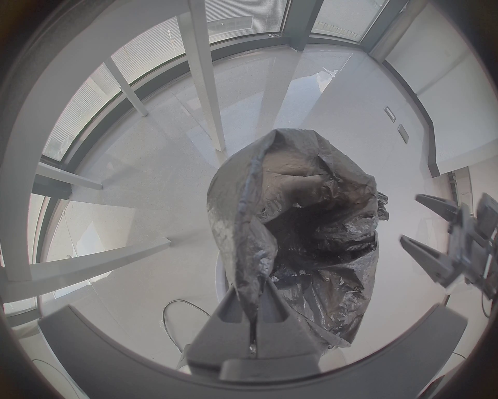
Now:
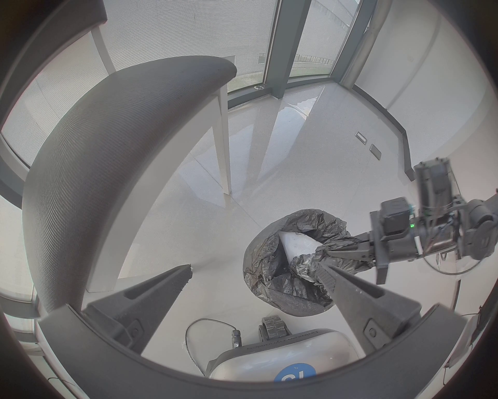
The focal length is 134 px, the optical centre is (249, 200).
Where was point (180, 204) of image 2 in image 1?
[163, 162]
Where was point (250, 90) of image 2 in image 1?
[264, 37]
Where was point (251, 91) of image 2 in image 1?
[265, 37]
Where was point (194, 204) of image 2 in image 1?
[179, 163]
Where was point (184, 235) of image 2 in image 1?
[165, 200]
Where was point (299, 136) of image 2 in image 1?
[320, 95]
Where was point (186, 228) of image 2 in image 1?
[167, 192]
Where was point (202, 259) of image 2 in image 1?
[184, 230]
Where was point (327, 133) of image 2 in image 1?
[353, 99]
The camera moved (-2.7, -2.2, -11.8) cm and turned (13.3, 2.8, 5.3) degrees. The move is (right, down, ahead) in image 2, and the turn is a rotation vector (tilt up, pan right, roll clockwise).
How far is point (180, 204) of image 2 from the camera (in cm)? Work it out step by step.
Match in image 1: (163, 162)
Lens distortion: too large to triangulate
Depth ≈ 49.8 cm
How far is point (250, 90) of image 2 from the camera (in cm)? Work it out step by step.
Match in image 1: (264, 37)
Lens distortion: too large to triangulate
Depth ≈ 75.1 cm
